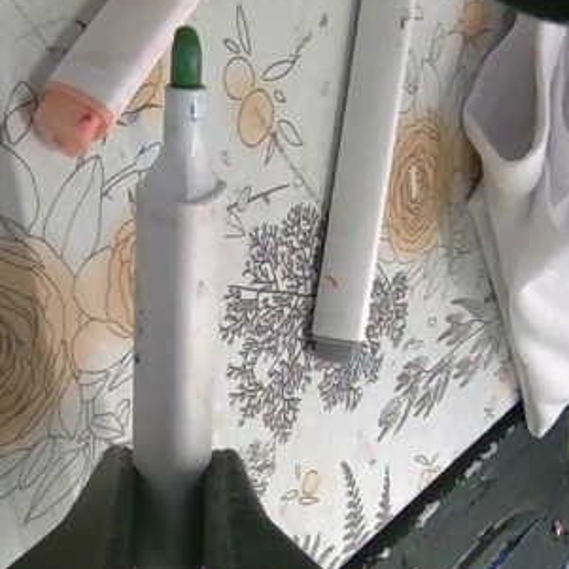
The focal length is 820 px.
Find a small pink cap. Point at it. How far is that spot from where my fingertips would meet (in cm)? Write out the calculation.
Where the fingertips would meet: pixel (170, 468), depth ≈ 14.9 cm
Small pink cap: pixel (72, 121), depth ≈ 13.3 cm
Ahead = object depth - fingertip depth = 13.3 - 14.9 = -1.6 cm
Right of the fingertips ≈ -1.6 cm
Down from the fingertips ≈ -5.9 cm
Total distance = sqrt(ahead^2 + right^2 + down^2) = sqrt((-1.6)^2 + (-1.6)^2 + (-5.9)^2) = 6.3 cm
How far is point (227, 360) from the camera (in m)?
0.189
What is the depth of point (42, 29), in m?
0.135
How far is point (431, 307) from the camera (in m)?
0.258
